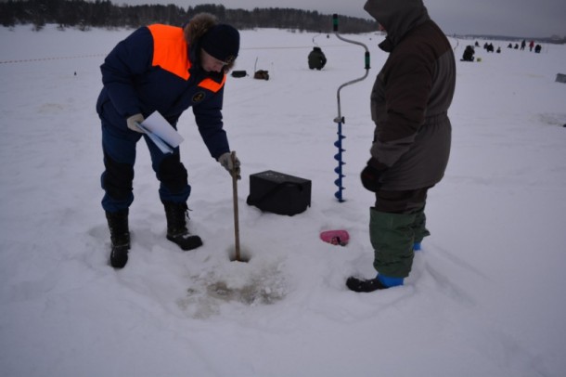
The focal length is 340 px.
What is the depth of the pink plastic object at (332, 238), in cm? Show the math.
Edge pixels: (319, 237), (349, 237)
Physical size ≈ 24.7 cm
Size in pixels = 349 - 319 = 30 px
Distance from the camera = focal length × physical size / size in pixels = 340 × 24.7 / 30 = 279.9 cm
